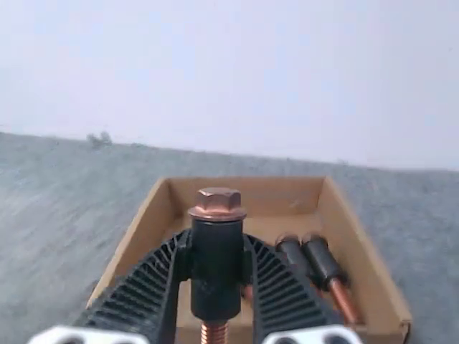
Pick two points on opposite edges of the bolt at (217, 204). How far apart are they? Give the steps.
True span ≈ 1.7 cm
Opposite edges: (196, 204), (241, 204)
Apparent span = 241 − 196 = 45 px
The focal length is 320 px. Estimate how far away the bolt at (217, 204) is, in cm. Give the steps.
Depth = focal length × true span ÷ apparent span = 320 × 1.7 ÷ 45 = 12.1 cm
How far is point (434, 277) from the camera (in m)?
0.23
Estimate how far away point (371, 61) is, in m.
0.36
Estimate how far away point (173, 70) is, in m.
0.42
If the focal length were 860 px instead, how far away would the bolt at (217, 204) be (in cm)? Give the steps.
Depth = focal length × true span ÷ apparent span = 860 × 1.7 ÷ 45 = 32.5 cm
